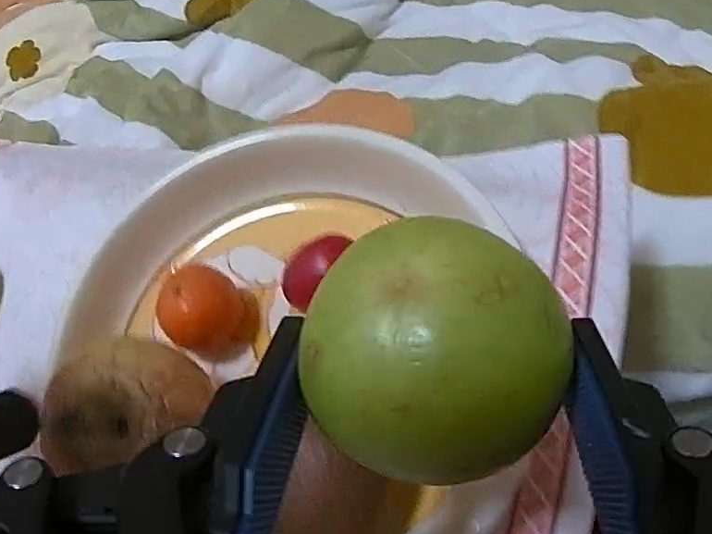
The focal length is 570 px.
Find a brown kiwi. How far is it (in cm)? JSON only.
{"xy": [109, 400], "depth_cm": 15.0}
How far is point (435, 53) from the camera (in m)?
0.58
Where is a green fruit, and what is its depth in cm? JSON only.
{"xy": [438, 345], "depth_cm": 8.9}
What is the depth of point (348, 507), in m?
0.15
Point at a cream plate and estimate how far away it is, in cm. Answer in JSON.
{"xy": [310, 166], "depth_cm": 24.8}
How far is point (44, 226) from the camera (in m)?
0.28
